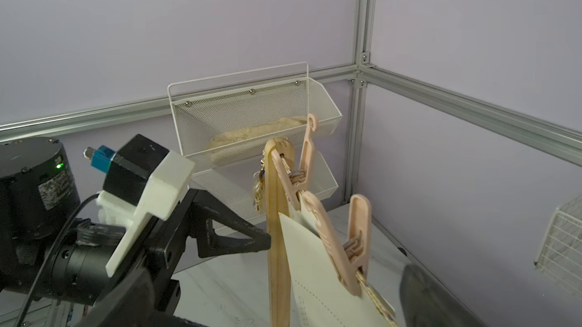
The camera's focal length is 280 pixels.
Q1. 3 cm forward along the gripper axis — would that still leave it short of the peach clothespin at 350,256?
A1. Yes

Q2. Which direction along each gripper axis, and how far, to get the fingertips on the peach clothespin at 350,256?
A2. Right 1.7 in, then down 1.9 in, then forward 2.0 in

